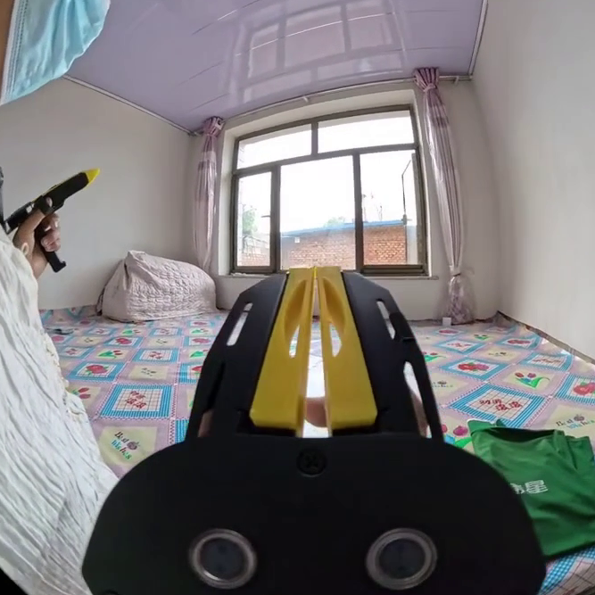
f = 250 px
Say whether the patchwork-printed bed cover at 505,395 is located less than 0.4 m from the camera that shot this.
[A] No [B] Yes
[A]
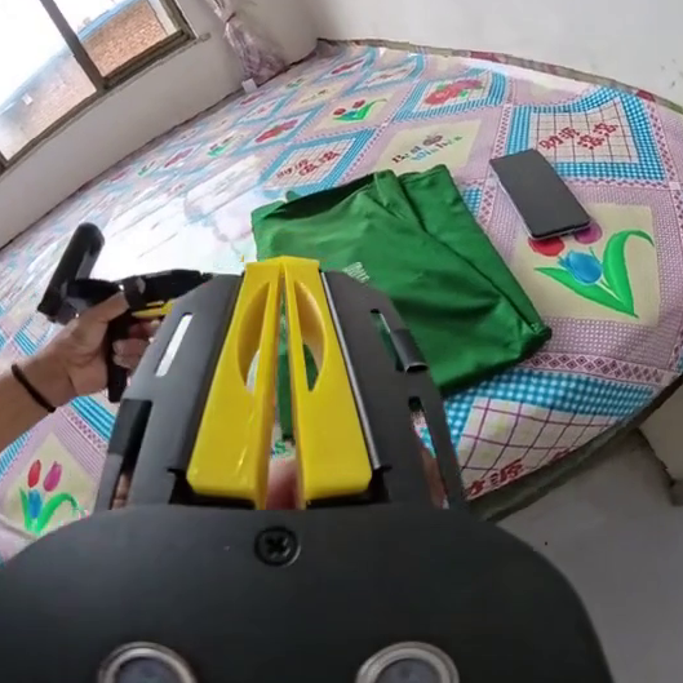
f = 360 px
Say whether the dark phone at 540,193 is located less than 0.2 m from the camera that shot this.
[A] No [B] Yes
[A]
